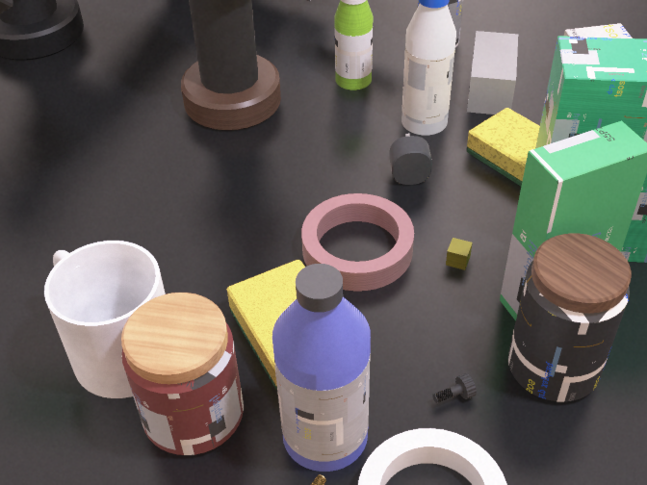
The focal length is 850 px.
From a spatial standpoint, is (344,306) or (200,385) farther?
(200,385)

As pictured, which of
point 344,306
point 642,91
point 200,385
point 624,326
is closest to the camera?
point 344,306

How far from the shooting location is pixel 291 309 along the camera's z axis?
557 mm

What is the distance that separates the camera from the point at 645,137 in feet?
2.23

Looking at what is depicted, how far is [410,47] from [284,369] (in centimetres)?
41.7

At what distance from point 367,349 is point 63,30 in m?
0.67

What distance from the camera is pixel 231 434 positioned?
25.78 inches

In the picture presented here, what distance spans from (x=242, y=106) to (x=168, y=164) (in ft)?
0.33

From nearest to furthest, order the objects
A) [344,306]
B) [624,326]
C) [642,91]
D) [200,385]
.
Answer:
[344,306]
[200,385]
[642,91]
[624,326]

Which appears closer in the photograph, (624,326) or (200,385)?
(200,385)

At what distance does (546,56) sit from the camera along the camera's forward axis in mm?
1015

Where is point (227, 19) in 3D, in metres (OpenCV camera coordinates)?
(-0.096, -0.224, 0.855)

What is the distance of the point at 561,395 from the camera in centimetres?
66.4

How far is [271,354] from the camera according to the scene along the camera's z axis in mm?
677

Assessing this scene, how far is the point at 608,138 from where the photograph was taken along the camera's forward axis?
637 mm

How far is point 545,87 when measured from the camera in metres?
0.97

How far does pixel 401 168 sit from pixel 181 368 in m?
0.35

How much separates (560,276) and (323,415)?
0.636 ft

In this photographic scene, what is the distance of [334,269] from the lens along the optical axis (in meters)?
0.54

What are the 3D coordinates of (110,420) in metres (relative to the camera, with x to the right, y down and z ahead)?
(-0.169, 0.141, 0.675)

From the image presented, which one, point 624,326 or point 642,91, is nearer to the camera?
point 642,91

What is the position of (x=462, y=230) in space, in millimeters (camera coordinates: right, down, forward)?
(133, -12, 814)

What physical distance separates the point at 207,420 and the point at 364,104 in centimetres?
46.1
